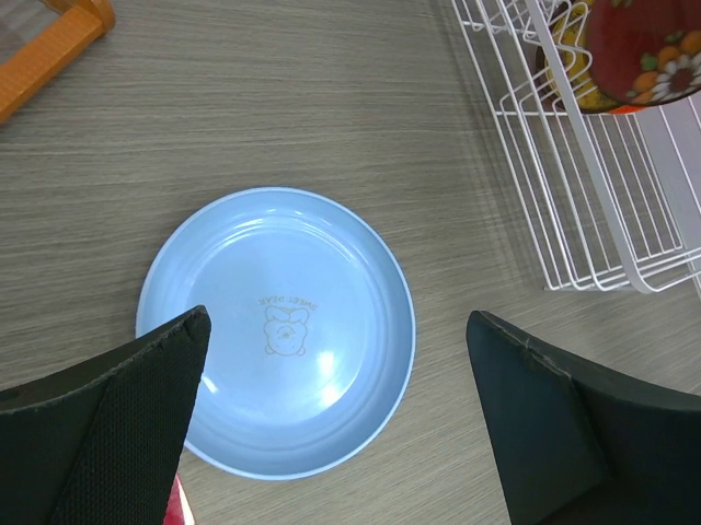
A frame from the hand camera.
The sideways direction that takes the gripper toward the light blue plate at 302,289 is left.
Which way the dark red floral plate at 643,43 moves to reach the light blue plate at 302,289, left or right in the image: left.
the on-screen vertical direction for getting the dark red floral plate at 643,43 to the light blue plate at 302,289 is down
